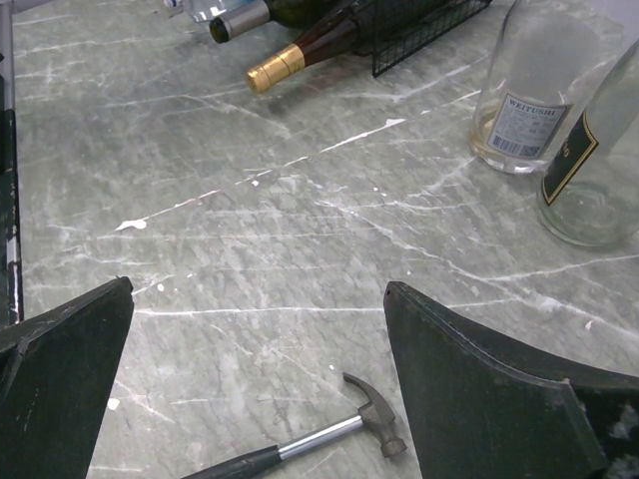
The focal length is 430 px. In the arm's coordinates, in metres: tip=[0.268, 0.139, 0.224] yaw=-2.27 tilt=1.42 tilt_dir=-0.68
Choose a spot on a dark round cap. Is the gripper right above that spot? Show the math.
Dark round cap: at (219, 32)
Where the gripper would land: (304, 407)
Error right in the image ~ -0.078 m
Error up in the image ~ 0.398 m
Image right, in the arm's axes = (cos(yaw), sin(yaw)) = (cos(-2.27), sin(-2.27)) = (-0.644, -0.765)
Image up, in the arm's axes = (-sin(yaw), cos(yaw)) = (0.765, -0.644)
Move = error right * image right + error up * image up = -0.078 * (-0.644, -0.765) + 0.398 * (0.765, -0.644) = (0.355, -0.197) m
New position = tip + move = (0.268, 0.139) + (0.355, -0.197) = (0.623, -0.058) m
Length of the move = sqrt(0.355**2 + (-0.197)**2) = 0.406 m
Lined up (within 0.02 m)? 0.406 >= 0.02, so no
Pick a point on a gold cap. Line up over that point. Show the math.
Gold cap: at (287, 62)
Where the gripper would land: (304, 407)
Error right in the image ~ -0.002 m
Error up in the image ~ 0.342 m
Image right, in the arm's axes = (cos(yaw), sin(yaw)) = (cos(-2.27), sin(-2.27)) = (-0.644, -0.765)
Image up, in the arm's axes = (-sin(yaw), cos(yaw)) = (0.765, -0.644)
Move = error right * image right + error up * image up = -0.002 * (-0.644, -0.765) + 0.342 * (0.765, -0.644) = (0.263, -0.219) m
New position = tip + move = (0.268, 0.139) + (0.263, -0.219) = (0.531, -0.080) m
Length of the move = sqrt(0.263**2 + (-0.219)**2) = 0.342 m
Already lined up (within 0.02 m)? 0.342 >= 0.02, so no
